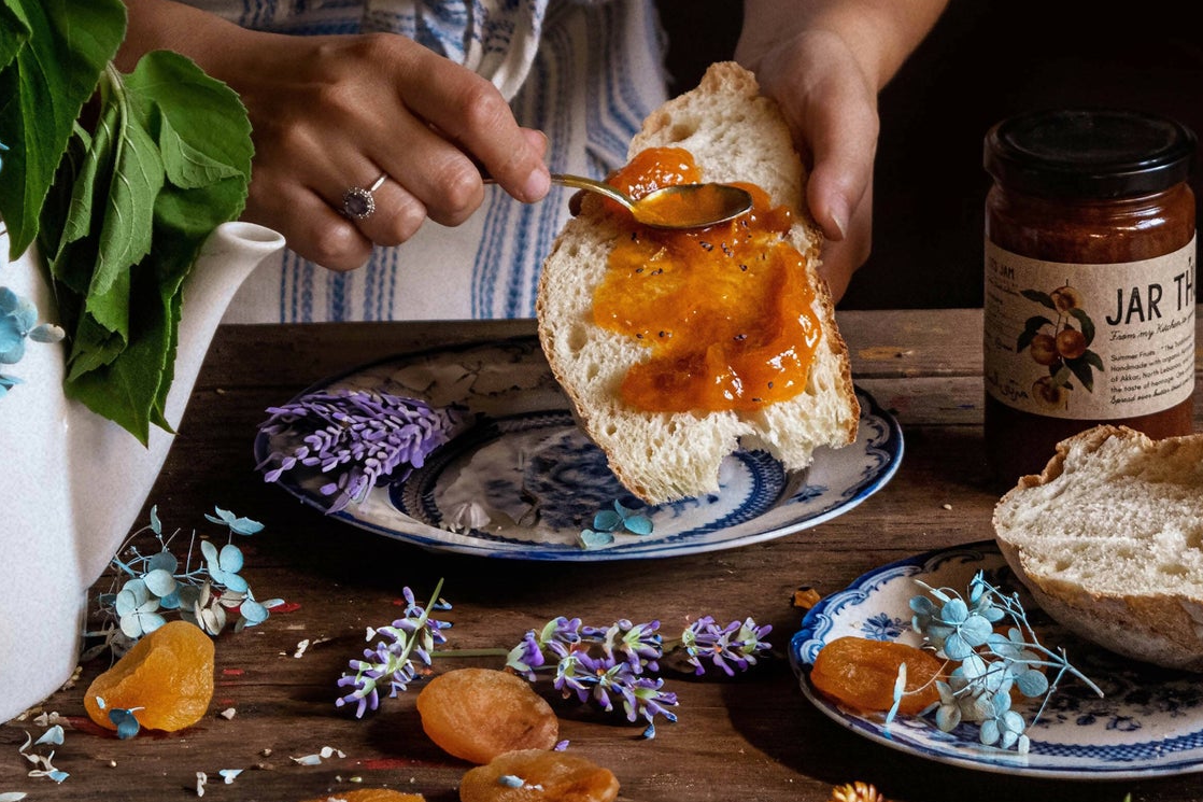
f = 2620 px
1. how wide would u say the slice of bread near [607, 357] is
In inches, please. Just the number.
3.6
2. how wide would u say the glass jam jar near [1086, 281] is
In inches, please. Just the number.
2.4
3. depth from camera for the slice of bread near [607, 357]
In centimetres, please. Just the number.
81.4
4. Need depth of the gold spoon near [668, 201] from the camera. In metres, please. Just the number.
0.863
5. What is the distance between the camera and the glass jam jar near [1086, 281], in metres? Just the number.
0.770
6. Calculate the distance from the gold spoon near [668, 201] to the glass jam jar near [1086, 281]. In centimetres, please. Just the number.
15.7
